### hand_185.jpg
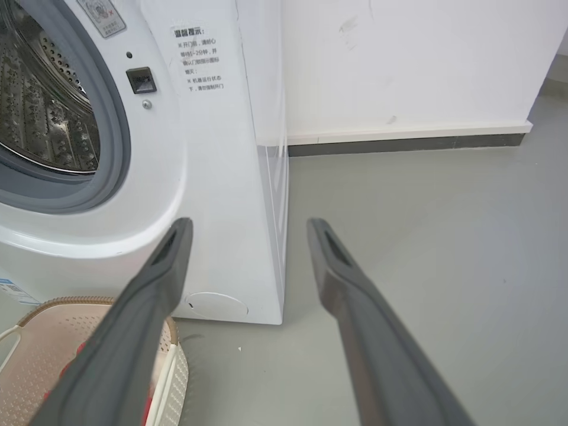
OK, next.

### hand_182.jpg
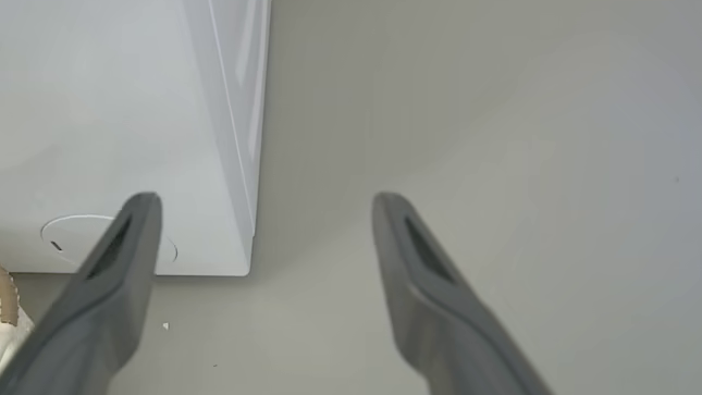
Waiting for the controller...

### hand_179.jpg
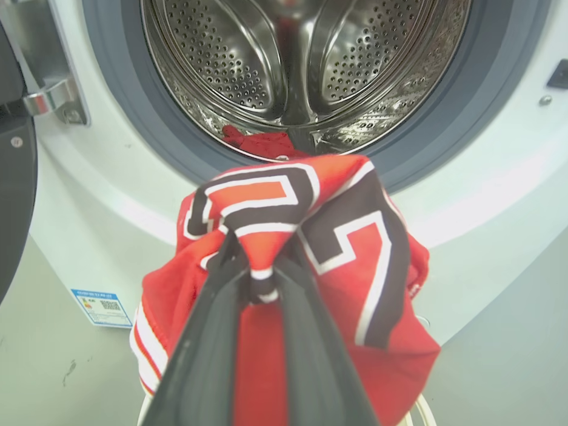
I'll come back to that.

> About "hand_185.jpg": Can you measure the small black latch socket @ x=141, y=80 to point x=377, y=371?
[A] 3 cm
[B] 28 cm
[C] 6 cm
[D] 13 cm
B
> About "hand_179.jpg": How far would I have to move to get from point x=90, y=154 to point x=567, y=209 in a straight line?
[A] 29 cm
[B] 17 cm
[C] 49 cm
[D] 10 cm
C
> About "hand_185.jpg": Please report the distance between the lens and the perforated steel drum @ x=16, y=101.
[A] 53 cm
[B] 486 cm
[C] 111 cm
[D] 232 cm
A
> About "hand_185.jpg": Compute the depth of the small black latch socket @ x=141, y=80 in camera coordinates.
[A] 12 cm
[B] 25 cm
B
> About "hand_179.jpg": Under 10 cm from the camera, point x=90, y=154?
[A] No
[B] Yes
A
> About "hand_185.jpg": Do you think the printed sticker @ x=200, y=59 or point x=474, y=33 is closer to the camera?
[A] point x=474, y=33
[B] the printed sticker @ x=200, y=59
B
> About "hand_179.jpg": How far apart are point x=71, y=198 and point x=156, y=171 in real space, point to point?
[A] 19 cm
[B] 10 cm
B
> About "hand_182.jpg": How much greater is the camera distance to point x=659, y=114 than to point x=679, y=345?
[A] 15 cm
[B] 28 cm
A
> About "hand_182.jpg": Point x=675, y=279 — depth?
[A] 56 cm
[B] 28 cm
A
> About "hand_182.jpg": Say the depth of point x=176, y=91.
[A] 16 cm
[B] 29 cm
B
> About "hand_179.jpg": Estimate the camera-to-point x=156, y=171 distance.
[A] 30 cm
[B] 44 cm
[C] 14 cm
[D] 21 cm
A
